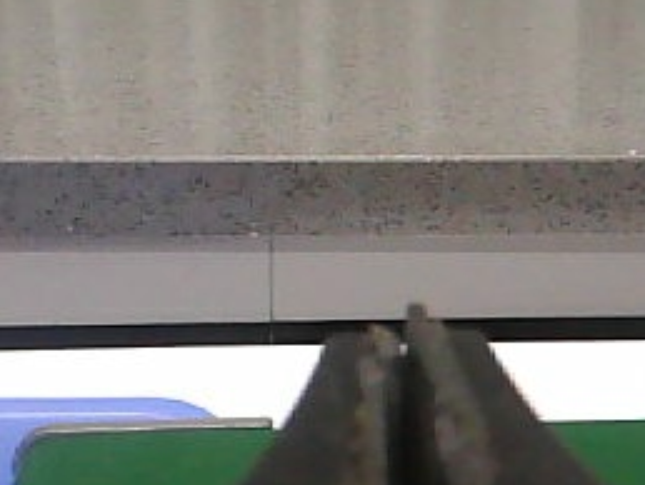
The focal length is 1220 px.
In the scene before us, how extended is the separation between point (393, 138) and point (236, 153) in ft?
0.252

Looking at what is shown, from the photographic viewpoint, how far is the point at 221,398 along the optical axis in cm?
54.6

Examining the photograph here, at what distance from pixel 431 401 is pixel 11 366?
19.69 inches

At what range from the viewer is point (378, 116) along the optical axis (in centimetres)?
62.2

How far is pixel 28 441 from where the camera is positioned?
39.7 cm

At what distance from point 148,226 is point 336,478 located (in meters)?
0.496

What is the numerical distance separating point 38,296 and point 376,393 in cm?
51.1

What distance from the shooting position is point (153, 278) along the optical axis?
0.593m

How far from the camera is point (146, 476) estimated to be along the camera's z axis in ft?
1.237

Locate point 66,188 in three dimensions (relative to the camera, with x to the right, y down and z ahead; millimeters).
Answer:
(-117, -25, 570)

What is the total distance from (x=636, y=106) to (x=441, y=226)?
0.460 ft

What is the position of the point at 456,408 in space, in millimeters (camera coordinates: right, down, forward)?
(11, 13, 100)

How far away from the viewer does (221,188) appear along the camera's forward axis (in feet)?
1.869

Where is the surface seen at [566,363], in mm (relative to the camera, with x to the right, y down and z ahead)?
(113, 56, 570)

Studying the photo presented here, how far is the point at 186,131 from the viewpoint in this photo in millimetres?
603

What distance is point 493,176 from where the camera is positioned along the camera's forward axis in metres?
0.566

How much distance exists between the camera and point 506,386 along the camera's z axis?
0.104 metres
